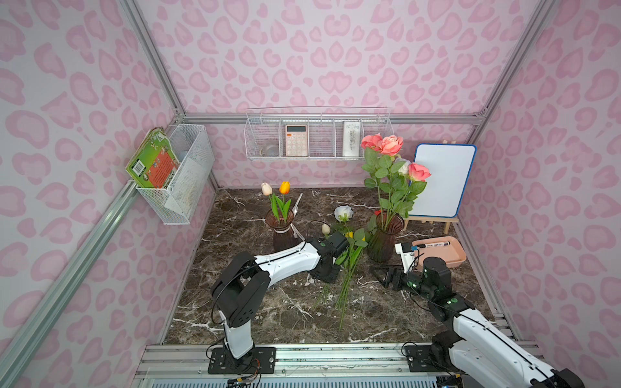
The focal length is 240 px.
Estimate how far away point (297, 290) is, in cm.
89.5
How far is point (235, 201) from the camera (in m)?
1.182
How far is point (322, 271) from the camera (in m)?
0.741
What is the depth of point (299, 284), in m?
0.908
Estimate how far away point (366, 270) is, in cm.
94.4
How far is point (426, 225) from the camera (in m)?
1.074
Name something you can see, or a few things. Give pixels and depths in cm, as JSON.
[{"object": "pink artificial tulip", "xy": [266, 188], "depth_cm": 81.9}, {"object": "orange artificial tulip", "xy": [280, 209], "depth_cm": 86.3}]
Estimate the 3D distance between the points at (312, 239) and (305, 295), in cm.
31.7
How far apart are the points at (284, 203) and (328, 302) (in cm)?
38.8
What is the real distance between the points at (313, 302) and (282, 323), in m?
0.128
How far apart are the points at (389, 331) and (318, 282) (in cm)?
29.1
